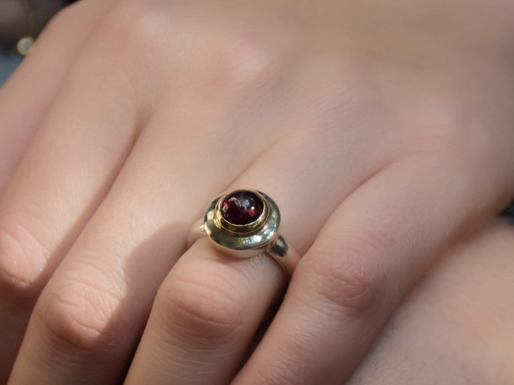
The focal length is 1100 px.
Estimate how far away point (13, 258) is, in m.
0.210
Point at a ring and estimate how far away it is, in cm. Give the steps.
Pixel: (246, 227)
Edge pixels: (206, 209), (299, 255)
Size in the image = √((299 - 206)² + (255 - 209)²) = 104 px
Real size ≈ 1.9 cm
Distance from the camera = focal length × real size / size in the image = 1100 × 1.9 / 104 = 20.1 cm
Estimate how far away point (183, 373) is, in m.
0.198
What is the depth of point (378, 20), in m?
0.241
